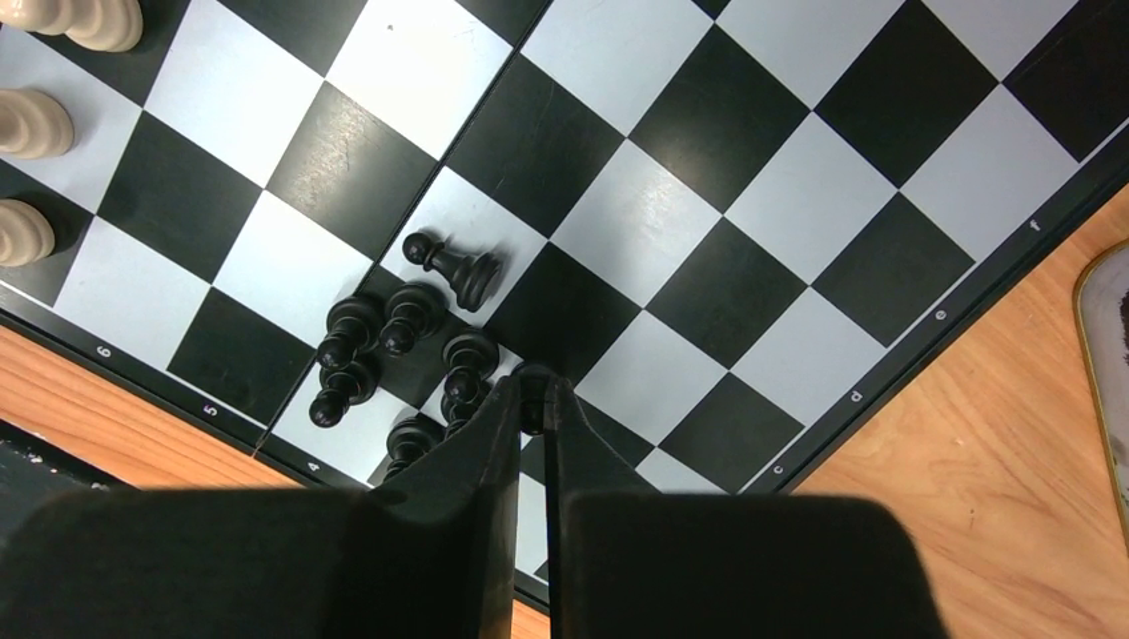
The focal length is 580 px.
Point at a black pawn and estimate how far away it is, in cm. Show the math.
Position in the image: (467, 272)
Endpoints: (404, 244), (488, 286)
Size in the image = sqrt((488 - 404)^2 + (286 - 244)^2) = 94 px
Physical size: about 2.4 cm
Distance = focal length * physical size / size in the image = 580 * 2.4 / 94 = 14.8 cm
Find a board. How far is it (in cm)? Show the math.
Position in the image: (762, 180)
Endpoints: (59, 246), (1052, 246)
Size in the image = 1052 - 59 = 993 px
Physical size: about 25.8 cm
Distance = focal length * physical size / size in the image = 580 * 25.8 / 993 = 15.1 cm
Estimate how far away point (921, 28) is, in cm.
13.0
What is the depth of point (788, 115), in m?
0.136
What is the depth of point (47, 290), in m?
0.151
